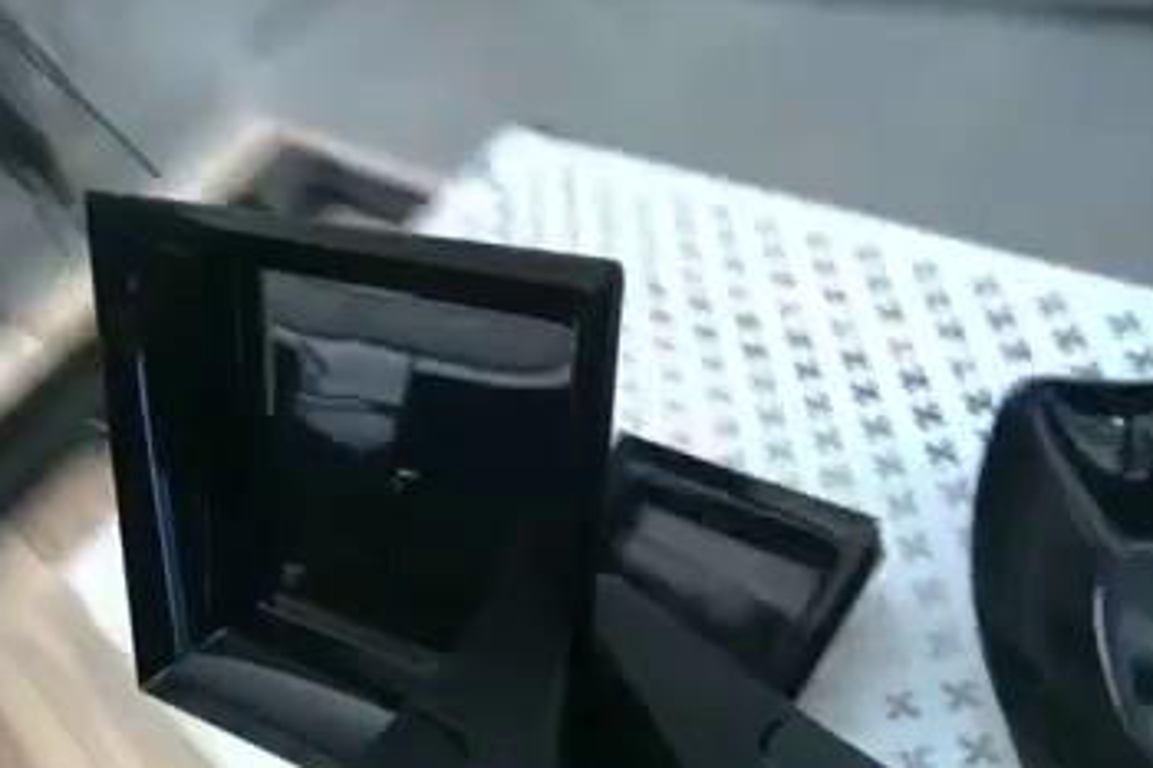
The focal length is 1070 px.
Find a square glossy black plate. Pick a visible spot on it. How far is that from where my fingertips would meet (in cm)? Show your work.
Where the fingertips would meet: pixel (568, 623), depth: about 10.9 cm
Square glossy black plate: pixel (357, 374), depth: about 12.1 cm
Ahead = object depth - fingertip depth = 12.1 - 10.9 = 1.2 cm
Right of the fingertips: about -2.3 cm
Down from the fingertips: about -2.6 cm
Straight-line distance = sqrt(ahead^2 + right^2 + down^2) = sqrt(1.2^2 + (-2.3)^2 + (-2.6)^2) = 3.7 cm
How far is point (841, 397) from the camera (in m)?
0.265
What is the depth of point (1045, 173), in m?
1.472
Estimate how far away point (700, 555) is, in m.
0.227
